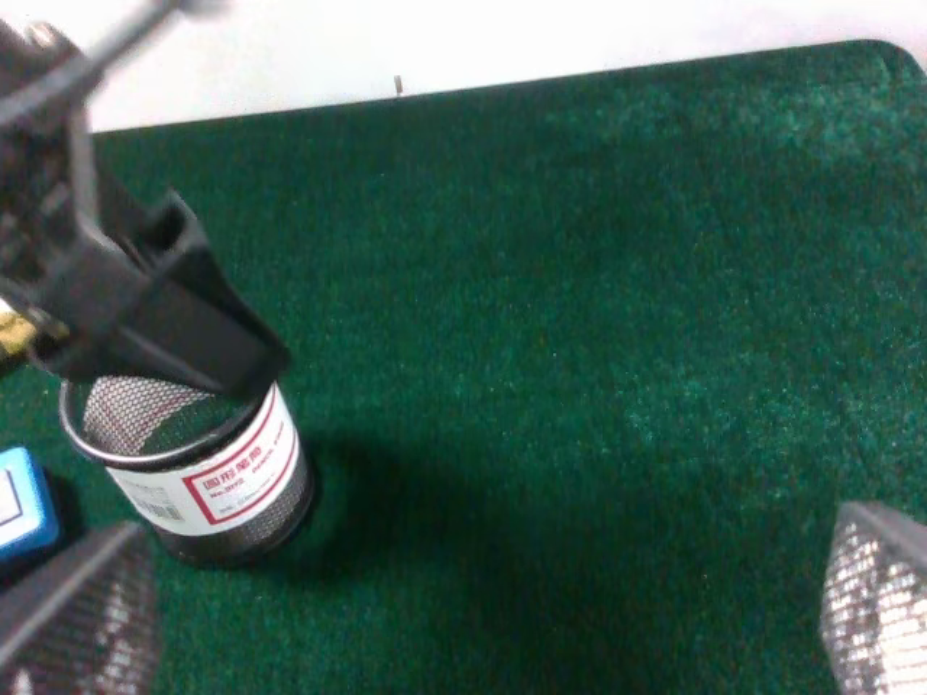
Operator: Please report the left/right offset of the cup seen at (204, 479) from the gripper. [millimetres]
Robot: 100 to the left
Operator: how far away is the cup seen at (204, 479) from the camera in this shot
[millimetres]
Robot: 351
